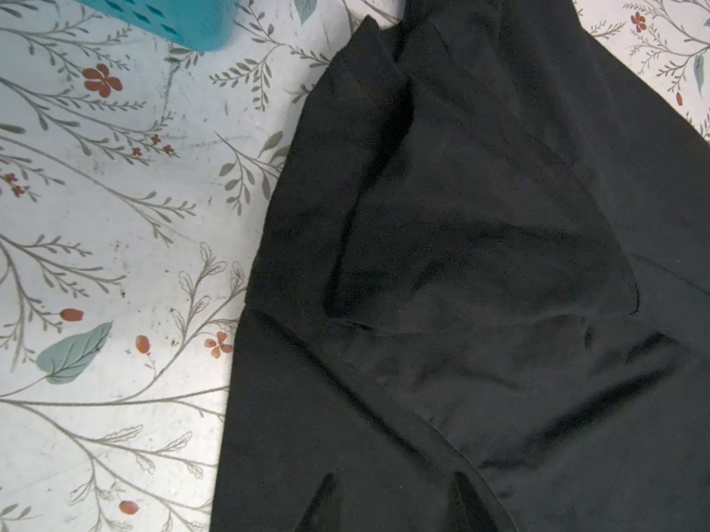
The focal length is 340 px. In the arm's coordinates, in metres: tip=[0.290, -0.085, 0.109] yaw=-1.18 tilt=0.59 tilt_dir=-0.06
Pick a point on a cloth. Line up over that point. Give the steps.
Cloth: at (484, 261)
Going straight down, the gripper lands at: (341, 412)
Gap right in the image ≈ 0.073 m
Gap up in the image ≈ 0.076 m
Image right, in the arm's axes = (cos(yaw), sin(yaw)) = (cos(-1.18), sin(-1.18)) = (0.381, -0.925)
Image up, in the arm's axes = (-sin(yaw), cos(yaw)) = (0.925, 0.381)
Move = gap right · image right + gap up · image up = 0.073 · (0.381, -0.925) + 0.076 · (0.925, 0.381) = (0.098, -0.039) m
Goal = tip + move = (0.290, -0.085) + (0.098, -0.039) = (0.388, -0.124) m
Length of the move = √(0.098² + (-0.039)²) = 0.105 m
Lined up to begin with (within 0.02 m)? 0.105 ≥ 0.02, so no
